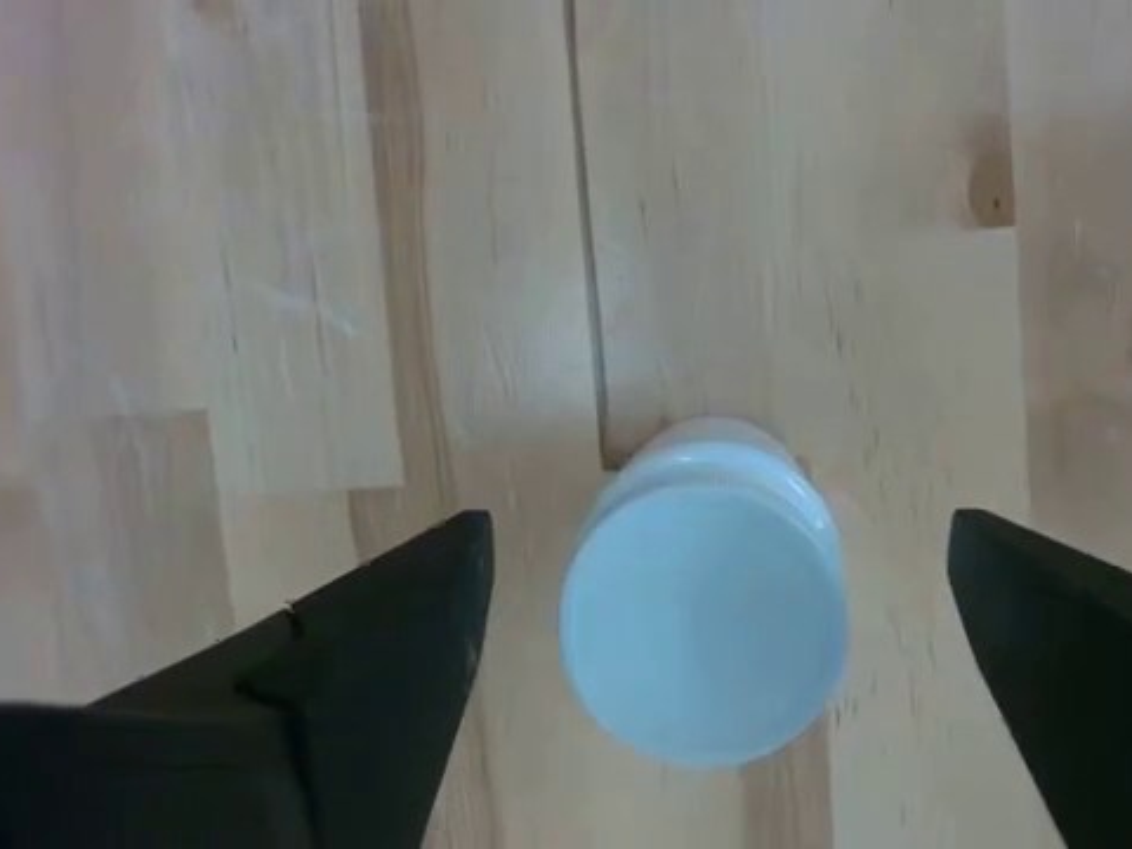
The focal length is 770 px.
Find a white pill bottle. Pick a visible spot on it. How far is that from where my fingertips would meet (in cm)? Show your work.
Where the fingertips would meet: at (740, 554), depth ≈ 10.9 cm
White pill bottle: at (701, 619), depth ≈ 9.5 cm
Ahead = object depth - fingertip depth = 9.5 - 10.9 = -1.4 cm
Right of the fingertips ≈ -0.6 cm
Down from the fingertips ≈ 0.6 cm
Total distance = √(ahead² + right² + down²) = √((-1.4)² + (-0.6)² + 0.6²) = 1.6 cm
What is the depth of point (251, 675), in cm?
6.3
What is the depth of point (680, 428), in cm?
16.7
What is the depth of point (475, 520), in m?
0.105
